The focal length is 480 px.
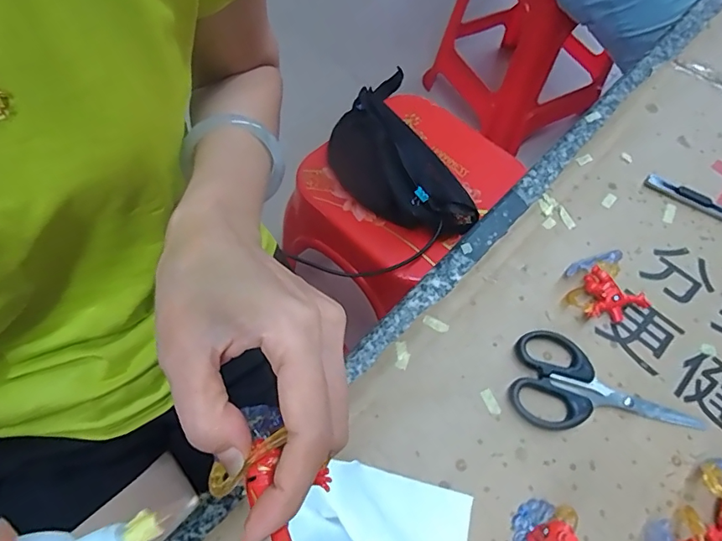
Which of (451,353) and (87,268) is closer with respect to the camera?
(87,268)

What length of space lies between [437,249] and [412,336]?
0.337 metres

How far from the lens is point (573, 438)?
0.317 m

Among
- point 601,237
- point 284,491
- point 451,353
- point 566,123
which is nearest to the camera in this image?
point 284,491

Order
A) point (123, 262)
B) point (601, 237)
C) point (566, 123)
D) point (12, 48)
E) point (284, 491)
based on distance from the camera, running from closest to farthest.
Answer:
point (284, 491) < point (12, 48) < point (123, 262) < point (601, 237) < point (566, 123)

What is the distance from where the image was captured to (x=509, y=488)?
11.79 inches

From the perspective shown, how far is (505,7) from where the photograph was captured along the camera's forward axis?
1.685m

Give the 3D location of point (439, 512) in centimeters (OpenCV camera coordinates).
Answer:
(4.7, 14.5, 28.7)

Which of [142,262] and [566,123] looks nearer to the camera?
[142,262]

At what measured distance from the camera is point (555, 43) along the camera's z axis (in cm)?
119.9

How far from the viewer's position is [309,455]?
163mm

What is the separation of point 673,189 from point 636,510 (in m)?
0.266

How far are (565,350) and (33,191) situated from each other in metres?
0.335

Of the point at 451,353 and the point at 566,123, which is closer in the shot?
the point at 451,353

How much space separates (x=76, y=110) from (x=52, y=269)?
0.105 m

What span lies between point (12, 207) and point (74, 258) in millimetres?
59

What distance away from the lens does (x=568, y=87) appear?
1.647m

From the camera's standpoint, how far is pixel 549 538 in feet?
0.836

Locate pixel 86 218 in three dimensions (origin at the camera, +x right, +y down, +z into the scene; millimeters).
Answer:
(-149, -28, 257)

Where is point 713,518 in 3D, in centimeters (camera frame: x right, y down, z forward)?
(21.7, 15.3, 30.1)

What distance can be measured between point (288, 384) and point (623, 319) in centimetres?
28.9

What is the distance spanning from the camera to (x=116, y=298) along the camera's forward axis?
0.331 meters

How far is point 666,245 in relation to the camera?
1.302 feet
